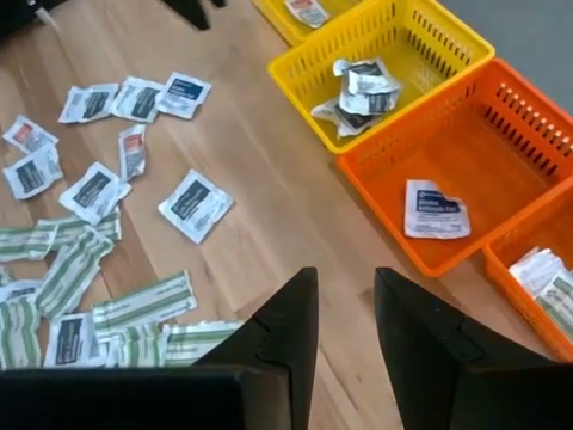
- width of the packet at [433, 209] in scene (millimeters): 48
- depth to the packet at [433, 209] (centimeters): 31.5
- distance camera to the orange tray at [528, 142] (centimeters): 31.1
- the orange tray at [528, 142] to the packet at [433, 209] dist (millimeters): 93
